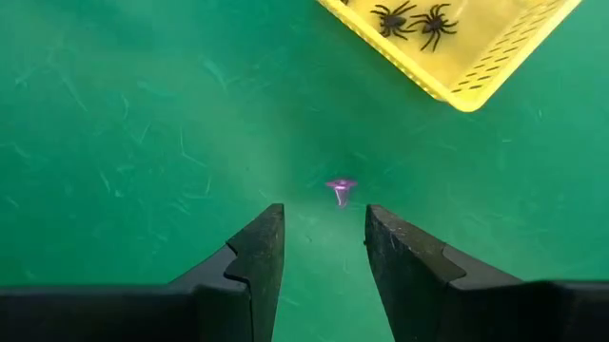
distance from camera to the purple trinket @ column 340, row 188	23.8 centimetres
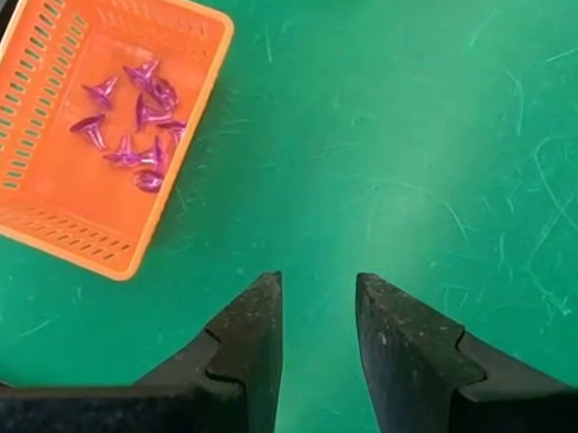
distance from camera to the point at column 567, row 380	30.0 centimetres
